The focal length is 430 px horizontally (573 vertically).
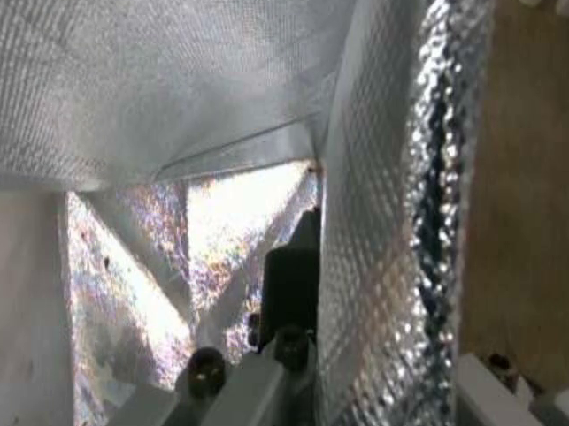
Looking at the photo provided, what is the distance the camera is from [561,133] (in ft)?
3.36

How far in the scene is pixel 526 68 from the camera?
1072 mm

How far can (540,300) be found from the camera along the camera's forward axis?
0.89 meters

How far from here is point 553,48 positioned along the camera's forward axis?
109.9 centimetres

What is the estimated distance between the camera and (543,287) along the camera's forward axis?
0.90 meters

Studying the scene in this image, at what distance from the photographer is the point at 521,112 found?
1030 millimetres

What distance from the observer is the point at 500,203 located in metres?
0.95
